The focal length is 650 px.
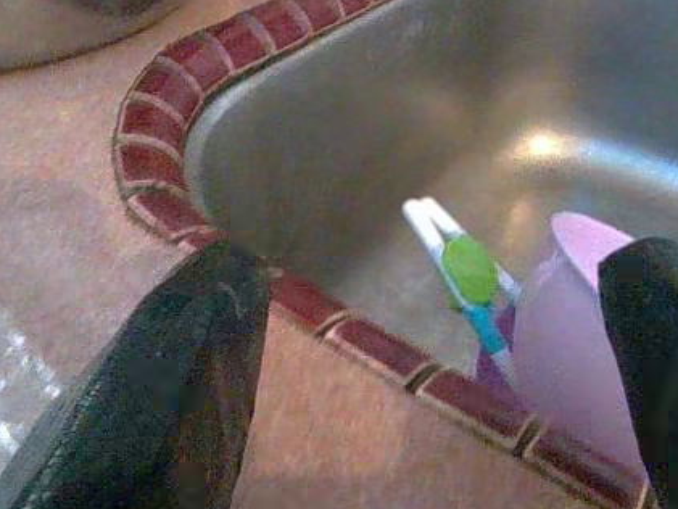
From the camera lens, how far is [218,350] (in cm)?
7.7

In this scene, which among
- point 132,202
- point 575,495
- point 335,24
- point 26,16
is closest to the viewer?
point 575,495

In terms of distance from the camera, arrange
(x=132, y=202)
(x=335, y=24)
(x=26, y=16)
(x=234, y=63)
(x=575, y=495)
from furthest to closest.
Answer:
(x=335, y=24)
(x=234, y=63)
(x=26, y=16)
(x=132, y=202)
(x=575, y=495)

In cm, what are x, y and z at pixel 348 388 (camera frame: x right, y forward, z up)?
(0.2, 11.4, -2.3)

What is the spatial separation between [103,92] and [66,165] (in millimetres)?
35

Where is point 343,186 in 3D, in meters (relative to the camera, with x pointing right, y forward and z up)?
(0.002, 0.283, 0.030)

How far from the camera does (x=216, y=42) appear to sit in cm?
21.5

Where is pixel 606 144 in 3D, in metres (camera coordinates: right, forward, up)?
(0.159, 0.374, 0.066)

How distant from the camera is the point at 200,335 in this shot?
0.244 feet

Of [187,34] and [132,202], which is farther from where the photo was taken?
[187,34]

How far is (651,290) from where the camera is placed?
86 millimetres

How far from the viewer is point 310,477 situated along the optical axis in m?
0.102

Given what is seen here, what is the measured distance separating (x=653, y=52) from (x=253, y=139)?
0.805 feet

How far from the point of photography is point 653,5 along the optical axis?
329 millimetres

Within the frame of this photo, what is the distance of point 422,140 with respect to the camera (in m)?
0.327

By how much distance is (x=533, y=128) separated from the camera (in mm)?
373

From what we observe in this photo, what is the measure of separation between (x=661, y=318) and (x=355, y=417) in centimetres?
5.1

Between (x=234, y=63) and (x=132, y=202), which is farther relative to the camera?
(x=234, y=63)

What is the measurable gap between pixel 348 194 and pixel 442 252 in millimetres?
60

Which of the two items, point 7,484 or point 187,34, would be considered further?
point 187,34

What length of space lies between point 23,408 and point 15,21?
0.110 m

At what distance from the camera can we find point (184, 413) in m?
0.067
